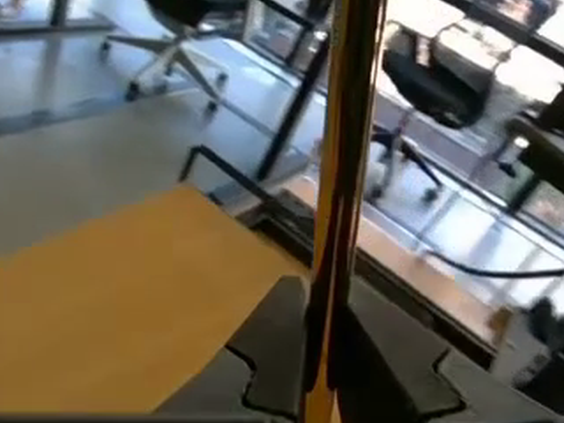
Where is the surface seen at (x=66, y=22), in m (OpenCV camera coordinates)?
(-1.112, -0.975, 2.870)

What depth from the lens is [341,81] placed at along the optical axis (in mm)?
77

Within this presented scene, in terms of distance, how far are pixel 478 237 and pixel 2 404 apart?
2.763 metres

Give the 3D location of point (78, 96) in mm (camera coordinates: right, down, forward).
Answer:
(-890, -504, 2449)

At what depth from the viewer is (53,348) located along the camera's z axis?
0.271m

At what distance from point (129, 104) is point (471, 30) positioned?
183.0 centimetres

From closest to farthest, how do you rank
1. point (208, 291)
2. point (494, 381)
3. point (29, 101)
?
point (494, 381)
point (208, 291)
point (29, 101)

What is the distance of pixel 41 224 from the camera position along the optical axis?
1.779 m

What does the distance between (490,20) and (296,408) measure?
3378 mm

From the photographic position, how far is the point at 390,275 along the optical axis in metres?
0.689

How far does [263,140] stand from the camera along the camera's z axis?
2800mm

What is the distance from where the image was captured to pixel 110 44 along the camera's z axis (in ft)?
9.648

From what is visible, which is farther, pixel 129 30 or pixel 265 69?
pixel 265 69

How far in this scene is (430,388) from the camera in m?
0.065

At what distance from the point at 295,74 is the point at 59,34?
4.426ft

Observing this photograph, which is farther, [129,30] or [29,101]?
[129,30]

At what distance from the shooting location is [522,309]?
0.727 metres

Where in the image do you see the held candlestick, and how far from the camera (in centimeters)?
[346, 147], 8.1 centimeters
